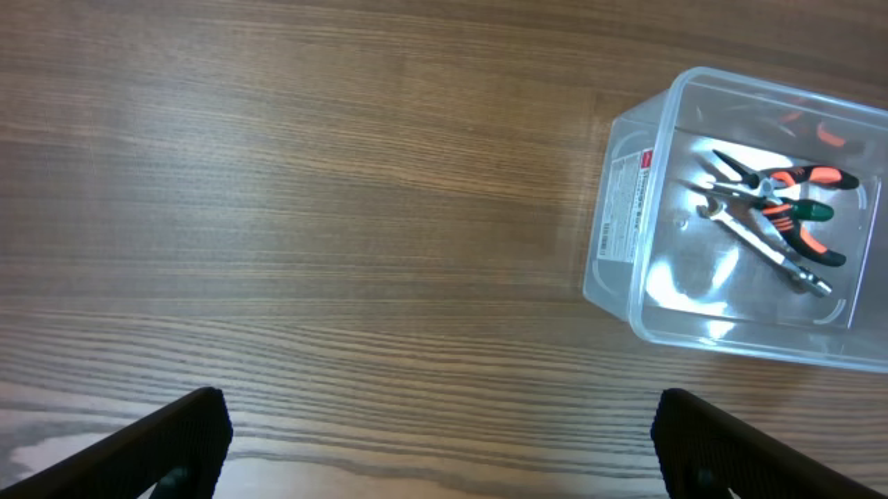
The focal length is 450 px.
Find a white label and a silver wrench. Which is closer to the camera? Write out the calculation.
White label: at (630, 167), depth: about 33.9 cm
Silver wrench: at (713, 212), depth: about 40.8 cm
Comparison: 33.9 < 40.8
Answer: white label
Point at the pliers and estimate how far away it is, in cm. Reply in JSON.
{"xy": [759, 185], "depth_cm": 41.0}
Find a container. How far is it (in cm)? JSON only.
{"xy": [680, 277], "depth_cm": 40.9}
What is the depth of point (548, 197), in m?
0.38
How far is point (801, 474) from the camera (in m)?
0.06
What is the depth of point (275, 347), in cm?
35.7
